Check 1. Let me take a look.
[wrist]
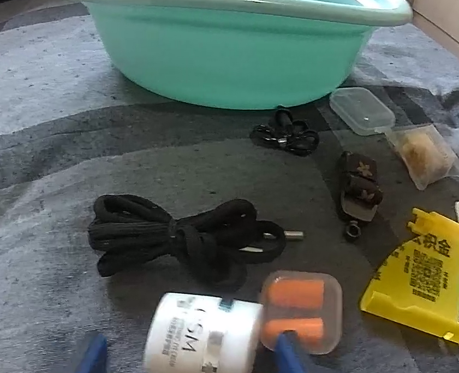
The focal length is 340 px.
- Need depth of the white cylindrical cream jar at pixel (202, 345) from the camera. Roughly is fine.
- 96 millimeters
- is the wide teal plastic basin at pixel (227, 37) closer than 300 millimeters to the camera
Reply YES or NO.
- YES
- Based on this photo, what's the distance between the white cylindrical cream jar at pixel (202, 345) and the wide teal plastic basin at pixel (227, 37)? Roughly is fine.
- 147 millimeters
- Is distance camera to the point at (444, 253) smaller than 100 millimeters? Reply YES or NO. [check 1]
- NO
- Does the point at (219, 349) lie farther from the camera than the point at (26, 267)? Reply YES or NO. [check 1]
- NO
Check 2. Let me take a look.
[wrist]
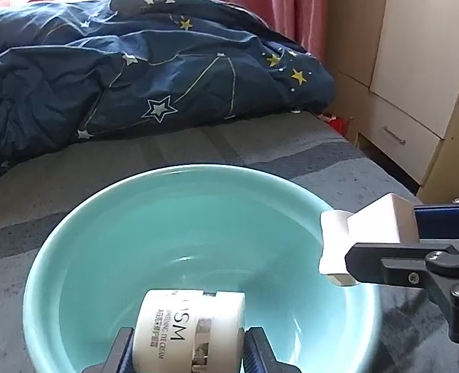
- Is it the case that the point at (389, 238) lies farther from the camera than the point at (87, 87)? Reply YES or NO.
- NO
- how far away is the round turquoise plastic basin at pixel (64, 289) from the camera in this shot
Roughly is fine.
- 242 millimeters
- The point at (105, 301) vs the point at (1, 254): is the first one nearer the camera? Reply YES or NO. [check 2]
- YES
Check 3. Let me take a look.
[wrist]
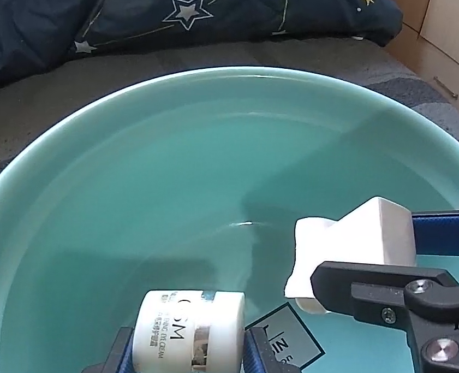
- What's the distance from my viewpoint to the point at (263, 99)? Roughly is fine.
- 190 millimeters
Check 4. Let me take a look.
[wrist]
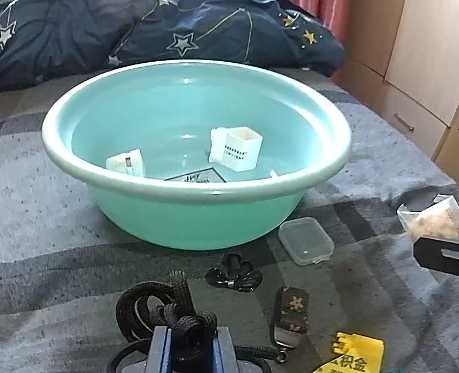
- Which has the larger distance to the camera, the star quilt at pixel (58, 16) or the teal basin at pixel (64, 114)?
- the star quilt
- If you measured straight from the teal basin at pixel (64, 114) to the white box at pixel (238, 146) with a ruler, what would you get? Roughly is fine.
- 183 millimeters
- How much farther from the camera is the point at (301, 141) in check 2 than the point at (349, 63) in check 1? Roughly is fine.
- 357 millimeters
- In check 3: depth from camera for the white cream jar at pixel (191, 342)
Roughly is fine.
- 95 millimeters
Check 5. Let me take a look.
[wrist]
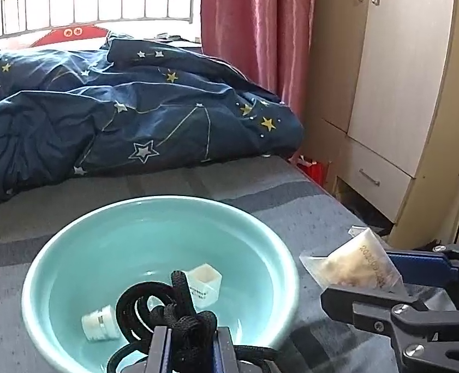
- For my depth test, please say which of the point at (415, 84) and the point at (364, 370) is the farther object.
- the point at (415, 84)
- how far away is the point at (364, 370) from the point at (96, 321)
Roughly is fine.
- 303 millimeters
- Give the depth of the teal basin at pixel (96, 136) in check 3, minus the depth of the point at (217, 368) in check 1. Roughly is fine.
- 67 millimeters
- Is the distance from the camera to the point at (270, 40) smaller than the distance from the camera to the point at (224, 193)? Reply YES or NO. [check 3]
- NO
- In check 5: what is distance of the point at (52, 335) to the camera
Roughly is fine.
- 246 millimeters
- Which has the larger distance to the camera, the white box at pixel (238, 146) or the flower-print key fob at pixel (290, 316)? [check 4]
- the white box
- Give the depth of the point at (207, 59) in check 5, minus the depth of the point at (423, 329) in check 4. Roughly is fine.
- 550 millimeters
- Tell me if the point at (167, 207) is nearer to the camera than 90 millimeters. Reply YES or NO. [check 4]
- NO
